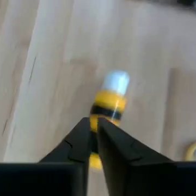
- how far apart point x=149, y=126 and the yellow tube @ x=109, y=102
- 6.3 centimetres
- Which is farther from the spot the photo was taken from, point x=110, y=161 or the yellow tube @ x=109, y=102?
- The yellow tube @ x=109, y=102
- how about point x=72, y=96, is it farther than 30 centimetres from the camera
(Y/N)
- N
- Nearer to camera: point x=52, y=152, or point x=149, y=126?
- Point x=52, y=152
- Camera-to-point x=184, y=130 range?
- 21.2 centimetres
